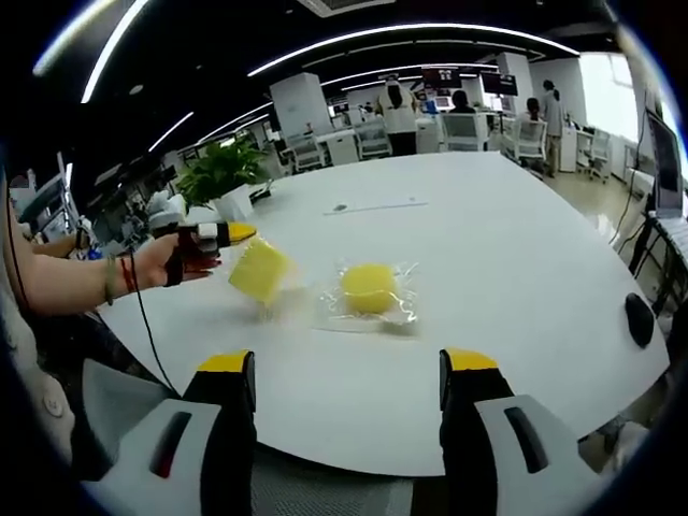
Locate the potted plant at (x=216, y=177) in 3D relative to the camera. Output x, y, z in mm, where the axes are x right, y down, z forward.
(-441, -260, 657)
